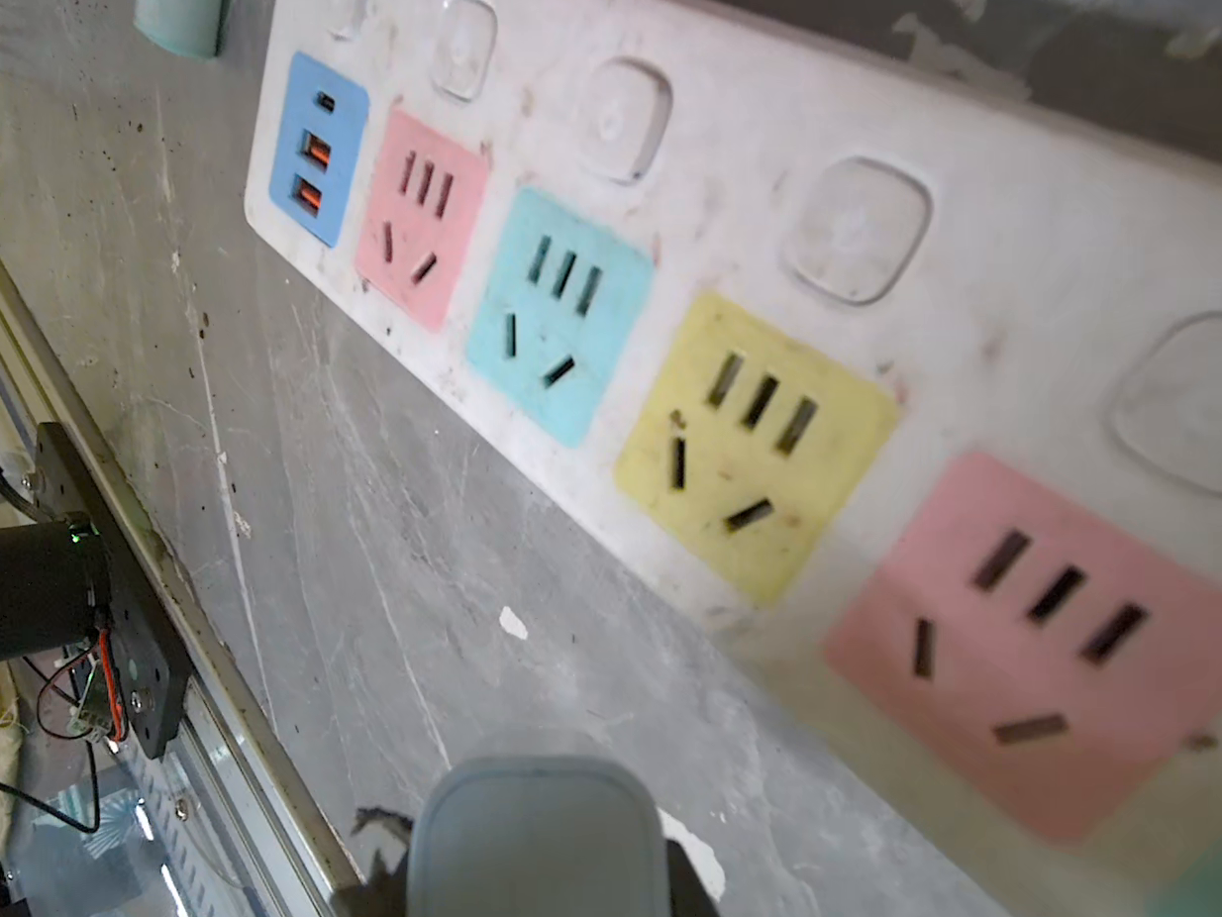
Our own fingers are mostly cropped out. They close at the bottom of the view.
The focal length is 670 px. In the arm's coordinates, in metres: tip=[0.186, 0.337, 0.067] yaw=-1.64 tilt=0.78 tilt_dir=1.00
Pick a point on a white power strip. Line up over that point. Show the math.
White power strip: pixel (746, 237)
Spot straight below the gripper: (721, 727)
Offset right in the image: about 0.015 m
Offset up in the image: about 0.084 m
Image right, in the arm's axes = (cos(yaw), sin(yaw)) = (cos(-1.64), sin(-1.64)) = (-0.069, -0.998)
Image up, in the arm's axes = (-sin(yaw), cos(yaw)) = (0.998, -0.069)
Move = offset right * image right + offset up * image up = 0.015 * (-0.069, -0.998) + 0.084 * (0.998, -0.069) = (0.083, -0.021) m
Target = tip + move = (0.186, 0.337) + (0.083, -0.021) = (0.269, 0.316) m
Distance to move = sqrt(0.083^2 + (-0.021)^2) = 0.086 m
Lined up to begin with (within 0.02 m)? 0.086 >= 0.02, so no
